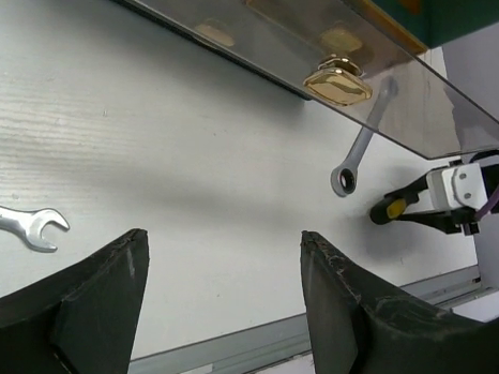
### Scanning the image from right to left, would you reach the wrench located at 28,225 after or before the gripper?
After.

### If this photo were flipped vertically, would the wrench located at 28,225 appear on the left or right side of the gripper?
Left.

